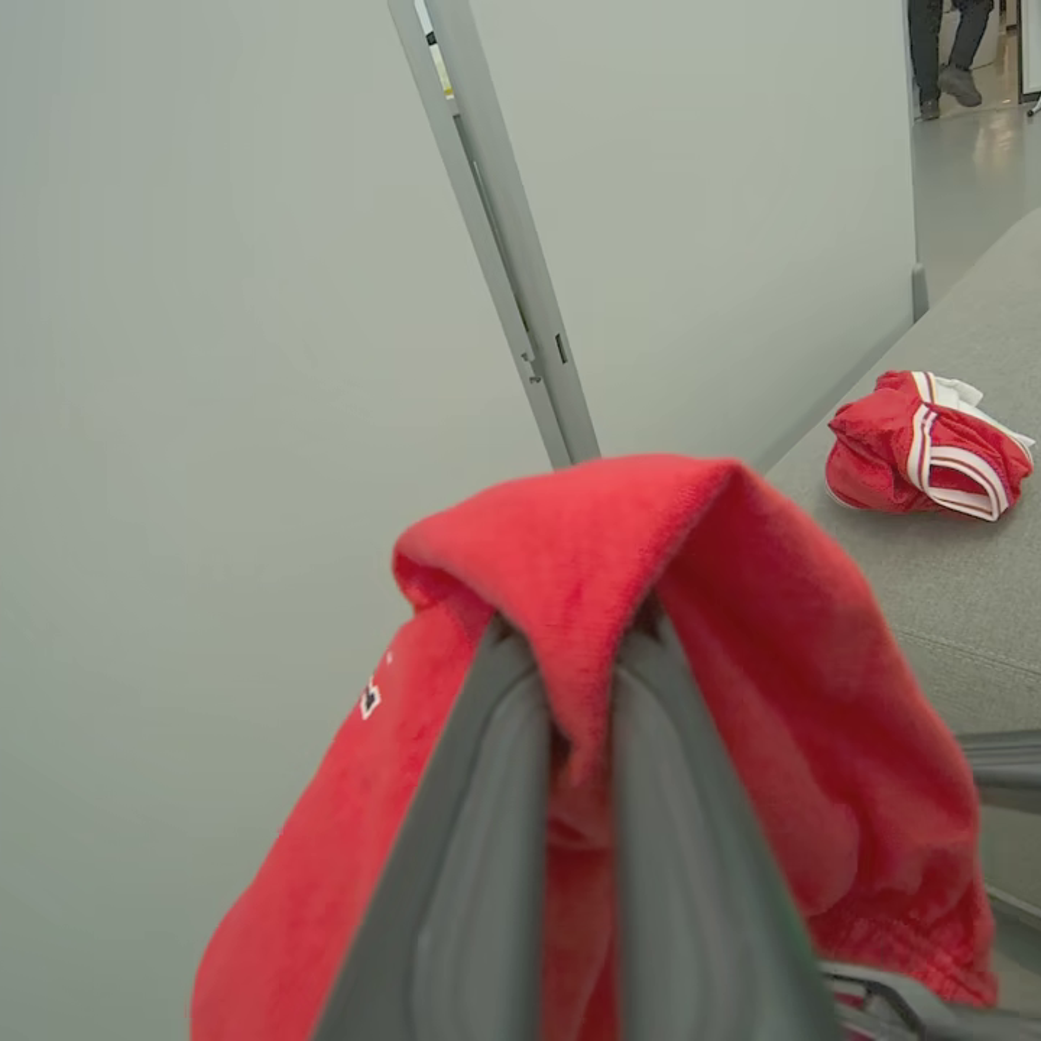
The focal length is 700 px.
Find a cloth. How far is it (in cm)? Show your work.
Location: (926, 453)
Endpoints: (836, 436), (1031, 452)
Apparent size = sqrt((1031 - 836)^2 + (452 - 436)^2) = 196 px
Physical size ≈ 14.5 cm
Depth = focal length * physical size / apparent size = 700 * 14.5 / 196 = 51.8 cm
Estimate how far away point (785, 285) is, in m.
1.06
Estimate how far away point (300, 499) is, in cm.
65.5
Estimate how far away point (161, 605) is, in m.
0.59
